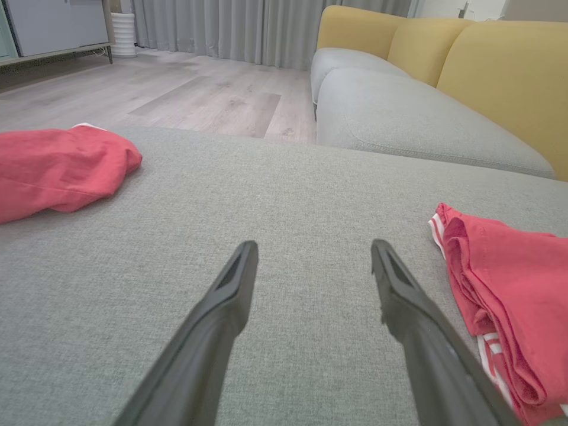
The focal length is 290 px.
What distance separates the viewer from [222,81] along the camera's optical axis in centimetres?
248.0

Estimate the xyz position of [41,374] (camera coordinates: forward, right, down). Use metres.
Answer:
(0.164, -0.136, 0.090)

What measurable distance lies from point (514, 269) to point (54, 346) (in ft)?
1.032

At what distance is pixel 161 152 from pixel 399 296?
377mm

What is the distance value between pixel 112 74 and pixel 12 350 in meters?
2.657

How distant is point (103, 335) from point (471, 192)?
40.6 cm

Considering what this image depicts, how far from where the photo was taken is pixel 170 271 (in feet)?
0.721

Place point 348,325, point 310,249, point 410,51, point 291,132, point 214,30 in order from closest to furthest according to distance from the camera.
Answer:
point 348,325, point 310,249, point 291,132, point 410,51, point 214,30

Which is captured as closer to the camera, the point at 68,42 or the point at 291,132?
the point at 291,132

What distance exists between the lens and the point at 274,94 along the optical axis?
7.597 ft

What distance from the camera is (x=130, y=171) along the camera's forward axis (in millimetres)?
329

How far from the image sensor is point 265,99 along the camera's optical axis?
2.166 meters

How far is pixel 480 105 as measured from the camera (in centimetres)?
107.0

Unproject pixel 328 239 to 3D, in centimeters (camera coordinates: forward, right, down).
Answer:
(25.5, 4.0, 2.4)

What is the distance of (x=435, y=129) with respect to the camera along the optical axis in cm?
68.1

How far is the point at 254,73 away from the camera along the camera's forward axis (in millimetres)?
2925

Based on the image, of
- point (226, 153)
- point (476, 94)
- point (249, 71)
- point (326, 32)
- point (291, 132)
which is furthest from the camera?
point (249, 71)

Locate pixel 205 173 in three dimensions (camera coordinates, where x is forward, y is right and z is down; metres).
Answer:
(0.339, -0.088, -0.044)

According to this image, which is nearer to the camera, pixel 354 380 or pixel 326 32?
pixel 354 380

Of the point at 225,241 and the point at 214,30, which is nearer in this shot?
the point at 225,241

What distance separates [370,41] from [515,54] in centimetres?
182.1

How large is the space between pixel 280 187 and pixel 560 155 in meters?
0.821

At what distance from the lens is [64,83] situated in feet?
6.408
